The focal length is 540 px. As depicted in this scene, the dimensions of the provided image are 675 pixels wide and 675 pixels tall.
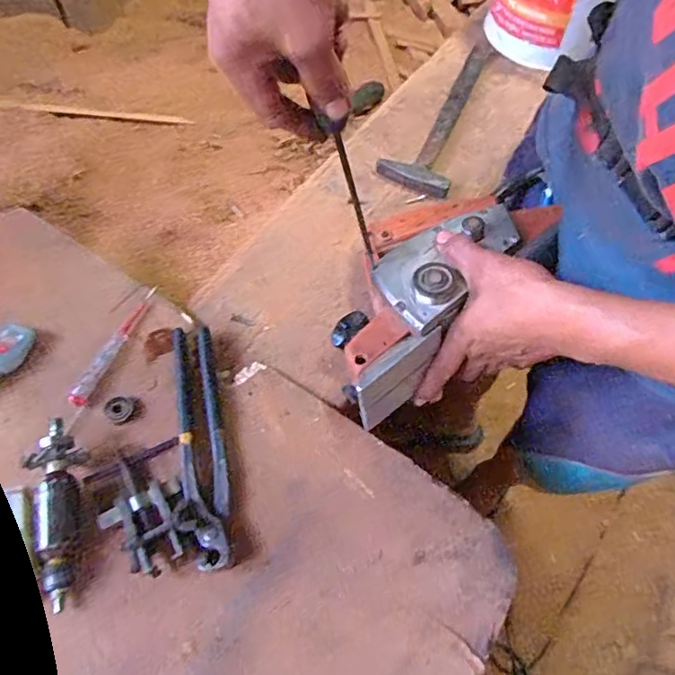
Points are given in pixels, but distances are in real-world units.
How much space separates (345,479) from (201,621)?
0.16m

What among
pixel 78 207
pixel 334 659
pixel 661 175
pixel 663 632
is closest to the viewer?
pixel 661 175

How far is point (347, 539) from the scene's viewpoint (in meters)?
0.45

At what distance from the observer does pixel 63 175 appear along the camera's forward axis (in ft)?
2.37

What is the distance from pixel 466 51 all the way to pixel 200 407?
0.63 meters

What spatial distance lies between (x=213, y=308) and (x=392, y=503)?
0.26 metres

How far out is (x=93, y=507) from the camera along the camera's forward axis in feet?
1.40

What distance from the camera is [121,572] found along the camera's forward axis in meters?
0.42

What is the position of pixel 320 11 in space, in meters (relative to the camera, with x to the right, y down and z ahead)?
(-0.009, -0.173, 0.285)

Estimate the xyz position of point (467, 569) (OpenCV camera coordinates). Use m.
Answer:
(0.107, 0.192, 0.445)

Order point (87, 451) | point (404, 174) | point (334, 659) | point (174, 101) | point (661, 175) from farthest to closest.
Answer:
1. point (174, 101)
2. point (404, 174)
3. point (87, 451)
4. point (334, 659)
5. point (661, 175)

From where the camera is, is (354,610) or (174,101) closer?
(354,610)

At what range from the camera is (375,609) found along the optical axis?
0.42m

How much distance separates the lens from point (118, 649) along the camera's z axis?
390mm

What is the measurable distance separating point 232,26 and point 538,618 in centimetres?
126.2

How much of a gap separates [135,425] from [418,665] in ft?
0.99

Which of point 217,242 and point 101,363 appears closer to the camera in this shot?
point 101,363

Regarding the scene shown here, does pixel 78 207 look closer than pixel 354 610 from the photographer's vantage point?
No

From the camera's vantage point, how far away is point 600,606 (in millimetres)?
1156

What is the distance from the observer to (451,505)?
0.46 m

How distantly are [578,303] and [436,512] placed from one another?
0.686 ft

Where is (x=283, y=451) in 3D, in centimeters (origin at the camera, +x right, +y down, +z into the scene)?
(-4.8, 10.2, 47.8)

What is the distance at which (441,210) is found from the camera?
56.4cm
